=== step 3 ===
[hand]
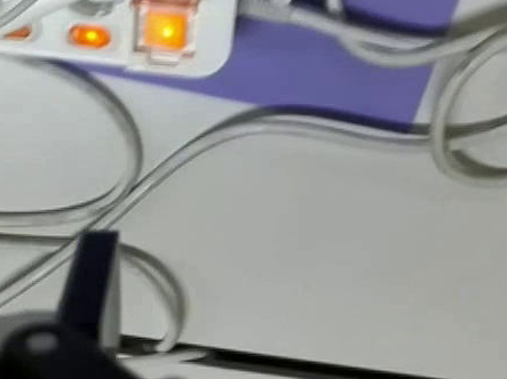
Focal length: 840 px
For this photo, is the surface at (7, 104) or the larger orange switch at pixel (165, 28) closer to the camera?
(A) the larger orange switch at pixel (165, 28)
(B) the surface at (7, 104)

(A) the larger orange switch at pixel (165, 28)

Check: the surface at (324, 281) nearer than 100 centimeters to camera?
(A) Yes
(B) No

(A) Yes

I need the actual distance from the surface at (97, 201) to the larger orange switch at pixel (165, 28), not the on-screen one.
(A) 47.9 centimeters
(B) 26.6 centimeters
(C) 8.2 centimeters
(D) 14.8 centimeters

(D) 14.8 centimeters

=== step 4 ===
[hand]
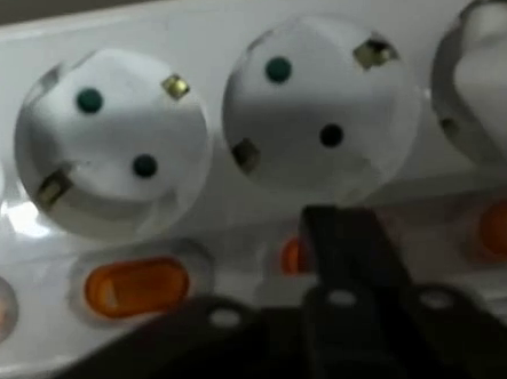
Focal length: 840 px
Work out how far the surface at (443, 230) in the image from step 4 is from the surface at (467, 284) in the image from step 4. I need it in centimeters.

1.4 centimeters

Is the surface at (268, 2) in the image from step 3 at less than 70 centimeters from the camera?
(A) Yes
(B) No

(A) Yes

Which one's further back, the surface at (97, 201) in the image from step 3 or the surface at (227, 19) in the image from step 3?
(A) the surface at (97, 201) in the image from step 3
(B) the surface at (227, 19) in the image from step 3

(A) the surface at (97, 201) in the image from step 3

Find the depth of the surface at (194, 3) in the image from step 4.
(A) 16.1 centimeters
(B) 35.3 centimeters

(A) 16.1 centimeters

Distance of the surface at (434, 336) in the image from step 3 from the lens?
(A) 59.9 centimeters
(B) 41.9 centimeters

(A) 59.9 centimeters

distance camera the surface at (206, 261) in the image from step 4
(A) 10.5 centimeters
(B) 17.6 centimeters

(B) 17.6 centimeters

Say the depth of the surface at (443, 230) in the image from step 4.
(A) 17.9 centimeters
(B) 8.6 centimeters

(A) 17.9 centimeters

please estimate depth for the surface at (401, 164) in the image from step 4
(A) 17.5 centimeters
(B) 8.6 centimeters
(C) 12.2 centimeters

(A) 17.5 centimeters

